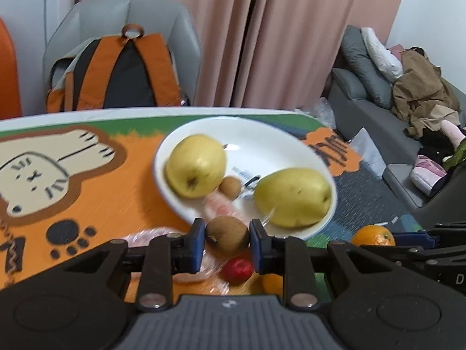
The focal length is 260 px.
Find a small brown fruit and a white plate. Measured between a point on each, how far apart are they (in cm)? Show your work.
Small brown fruit: pixel (226, 232), depth ≈ 13.8 cm
White plate: pixel (259, 149), depth ≈ 35.5 cm
Offset across the image ≈ 7.2 cm
Depth offset = 35.5 - 13.8 = 21.7 cm
Straight-line distance = √(offset across the image² + depth offset²) = √(7.2² + 21.7²) = 22.9 cm
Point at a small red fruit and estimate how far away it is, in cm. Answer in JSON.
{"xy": [238, 269], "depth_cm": 20.7}
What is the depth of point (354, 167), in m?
0.403
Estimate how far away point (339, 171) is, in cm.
38.6
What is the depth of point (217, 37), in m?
1.400
